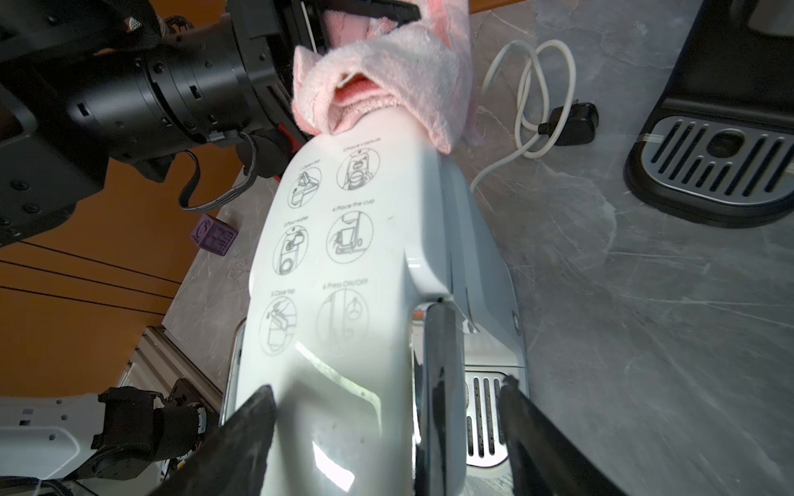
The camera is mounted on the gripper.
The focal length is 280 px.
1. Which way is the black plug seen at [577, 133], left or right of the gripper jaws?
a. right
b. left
a
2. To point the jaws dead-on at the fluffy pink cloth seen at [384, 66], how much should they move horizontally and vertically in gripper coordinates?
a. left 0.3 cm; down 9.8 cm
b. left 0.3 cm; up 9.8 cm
b
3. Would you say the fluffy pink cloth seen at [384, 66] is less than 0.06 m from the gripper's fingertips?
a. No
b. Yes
a
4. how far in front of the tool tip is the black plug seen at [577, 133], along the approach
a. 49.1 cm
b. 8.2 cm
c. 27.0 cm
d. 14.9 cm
c
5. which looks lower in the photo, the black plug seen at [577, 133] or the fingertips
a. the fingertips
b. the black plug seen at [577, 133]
a
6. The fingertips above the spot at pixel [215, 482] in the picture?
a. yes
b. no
a
